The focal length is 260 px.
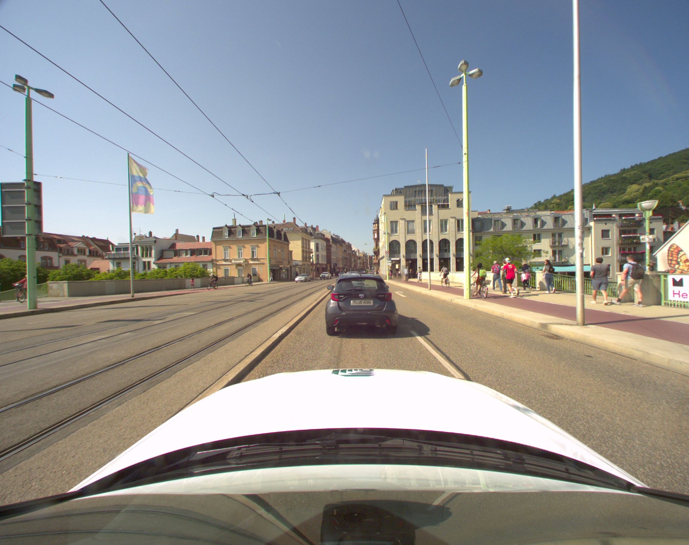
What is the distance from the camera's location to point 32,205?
12.3 metres

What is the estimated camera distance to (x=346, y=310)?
5.99 meters

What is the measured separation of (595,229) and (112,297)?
200 ft

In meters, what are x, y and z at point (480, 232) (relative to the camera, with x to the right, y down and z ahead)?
(22.75, -6.58, 44.52)

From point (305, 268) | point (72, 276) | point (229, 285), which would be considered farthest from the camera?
point (305, 268)

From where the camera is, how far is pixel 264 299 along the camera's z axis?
580 inches

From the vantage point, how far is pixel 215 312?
10.0 metres

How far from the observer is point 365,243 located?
70.1m

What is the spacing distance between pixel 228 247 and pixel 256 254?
18.9 ft

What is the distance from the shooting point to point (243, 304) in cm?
1262

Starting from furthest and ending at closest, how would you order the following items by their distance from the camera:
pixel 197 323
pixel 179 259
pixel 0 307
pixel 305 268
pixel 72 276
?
pixel 305 268, pixel 179 259, pixel 72 276, pixel 0 307, pixel 197 323

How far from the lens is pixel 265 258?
47625mm

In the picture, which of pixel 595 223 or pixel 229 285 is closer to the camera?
pixel 229 285

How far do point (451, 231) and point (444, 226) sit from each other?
4.78 ft

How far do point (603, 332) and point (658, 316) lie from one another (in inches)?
124

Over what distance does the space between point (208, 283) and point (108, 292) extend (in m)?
12.4

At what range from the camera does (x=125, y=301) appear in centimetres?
1666

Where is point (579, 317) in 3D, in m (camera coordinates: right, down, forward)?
(6.07, 1.20, 6.79)

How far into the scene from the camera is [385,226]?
147ft

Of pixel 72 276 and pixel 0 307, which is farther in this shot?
pixel 72 276

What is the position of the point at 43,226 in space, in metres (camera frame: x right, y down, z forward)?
(-15.03, -2.14, 12.69)

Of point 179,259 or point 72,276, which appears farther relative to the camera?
point 179,259

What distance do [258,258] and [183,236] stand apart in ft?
145
